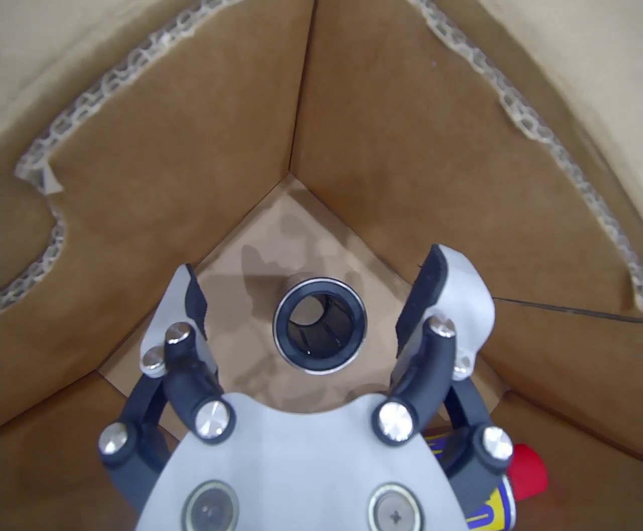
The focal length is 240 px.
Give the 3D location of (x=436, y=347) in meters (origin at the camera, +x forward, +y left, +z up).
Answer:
(0.070, -0.037, -0.027)

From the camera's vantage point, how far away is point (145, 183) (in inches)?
2.97

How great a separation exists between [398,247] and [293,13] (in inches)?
5.44

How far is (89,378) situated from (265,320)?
132mm

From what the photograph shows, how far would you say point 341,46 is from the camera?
74mm

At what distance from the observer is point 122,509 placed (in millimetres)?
115

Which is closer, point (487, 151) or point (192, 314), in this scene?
point (487, 151)

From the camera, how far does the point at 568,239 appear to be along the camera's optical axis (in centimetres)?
6.8

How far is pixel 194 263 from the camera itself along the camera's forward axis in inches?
6.89

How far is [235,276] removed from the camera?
7.47 inches

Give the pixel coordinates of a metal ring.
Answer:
[326, 348]

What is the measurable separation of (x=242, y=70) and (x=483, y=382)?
296 mm

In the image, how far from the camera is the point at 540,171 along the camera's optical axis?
0.060 metres

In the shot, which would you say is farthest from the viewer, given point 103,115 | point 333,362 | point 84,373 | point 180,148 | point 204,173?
point 84,373

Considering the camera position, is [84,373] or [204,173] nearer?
[204,173]

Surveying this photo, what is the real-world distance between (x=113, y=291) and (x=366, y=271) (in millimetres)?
168

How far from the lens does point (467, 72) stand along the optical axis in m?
0.056

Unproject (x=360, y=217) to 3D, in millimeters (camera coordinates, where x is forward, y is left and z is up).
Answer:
(174, -35, 29)
